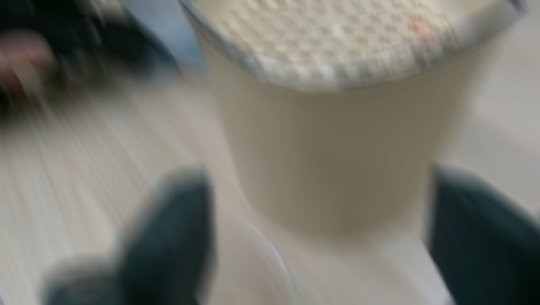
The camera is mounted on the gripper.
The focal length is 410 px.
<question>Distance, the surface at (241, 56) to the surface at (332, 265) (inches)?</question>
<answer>5.3</answer>
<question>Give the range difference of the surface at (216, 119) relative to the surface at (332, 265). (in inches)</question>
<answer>3.9</answer>
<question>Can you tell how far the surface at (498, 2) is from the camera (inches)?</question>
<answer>7.4</answer>
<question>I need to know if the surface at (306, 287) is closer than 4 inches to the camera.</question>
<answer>No</answer>
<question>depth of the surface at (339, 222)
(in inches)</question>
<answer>8.7</answer>
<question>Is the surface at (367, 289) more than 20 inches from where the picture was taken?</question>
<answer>No</answer>
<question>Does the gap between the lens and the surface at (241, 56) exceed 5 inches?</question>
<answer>Yes</answer>
